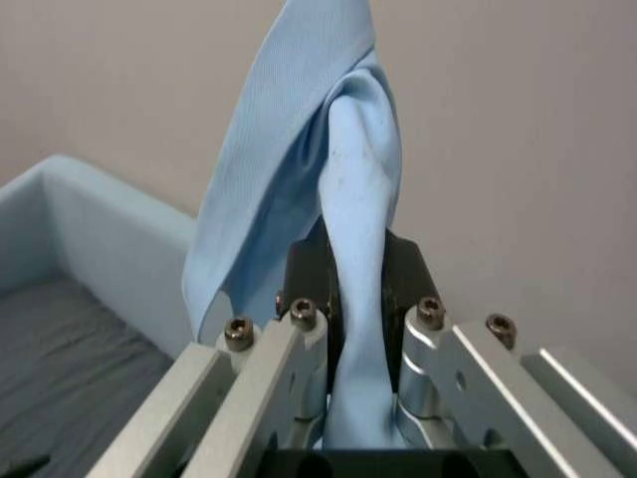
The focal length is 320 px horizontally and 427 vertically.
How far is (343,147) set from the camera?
0.409 ft

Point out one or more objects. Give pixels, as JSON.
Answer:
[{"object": "blue cloth", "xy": [347, 229]}]
